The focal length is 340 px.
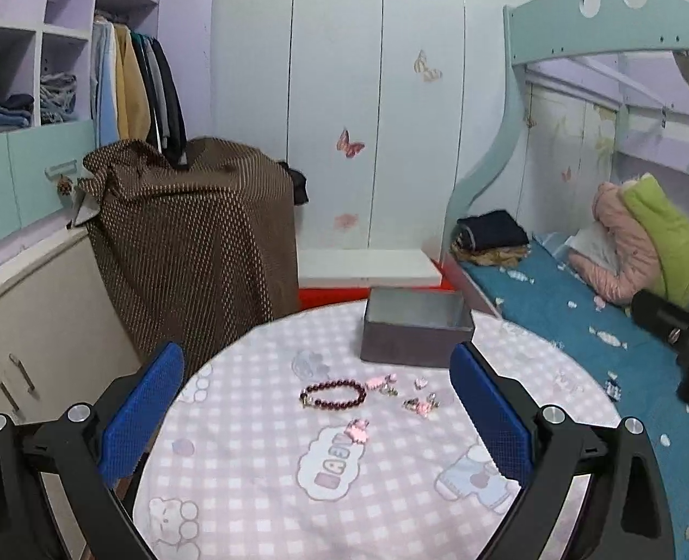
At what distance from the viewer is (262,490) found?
0.849 ft

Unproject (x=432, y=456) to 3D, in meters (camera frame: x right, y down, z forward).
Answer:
(0.093, 0.182, 0.302)

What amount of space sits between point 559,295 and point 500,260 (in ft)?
1.017

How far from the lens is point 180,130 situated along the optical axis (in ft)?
3.677

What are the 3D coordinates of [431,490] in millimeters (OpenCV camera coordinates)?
(86, 201, 265)

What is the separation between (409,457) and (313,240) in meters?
1.334

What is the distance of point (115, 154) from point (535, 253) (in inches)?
70.78

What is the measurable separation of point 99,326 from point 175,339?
23.1 cm

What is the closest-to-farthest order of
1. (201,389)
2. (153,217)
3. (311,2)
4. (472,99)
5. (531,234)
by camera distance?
(201,389) < (153,217) < (311,2) < (472,99) < (531,234)

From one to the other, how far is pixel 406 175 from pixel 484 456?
4.395 ft

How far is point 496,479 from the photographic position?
0.879ft

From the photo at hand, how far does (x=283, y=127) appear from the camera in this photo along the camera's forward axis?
4.311 ft

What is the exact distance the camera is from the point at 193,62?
3.531ft

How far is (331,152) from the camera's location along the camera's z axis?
1.385m

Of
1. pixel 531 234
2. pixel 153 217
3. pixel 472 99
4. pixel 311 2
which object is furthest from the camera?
pixel 531 234

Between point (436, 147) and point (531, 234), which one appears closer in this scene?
point (436, 147)

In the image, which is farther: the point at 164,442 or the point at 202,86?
the point at 202,86

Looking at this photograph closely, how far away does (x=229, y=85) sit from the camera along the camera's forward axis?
1.196 meters

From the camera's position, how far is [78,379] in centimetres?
62.3

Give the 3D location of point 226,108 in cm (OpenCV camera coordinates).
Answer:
(-50.4, -73.7, 124.1)

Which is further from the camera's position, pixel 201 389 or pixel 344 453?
pixel 201 389

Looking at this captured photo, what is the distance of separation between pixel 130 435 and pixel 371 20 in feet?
5.130

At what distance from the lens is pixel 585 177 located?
1484mm
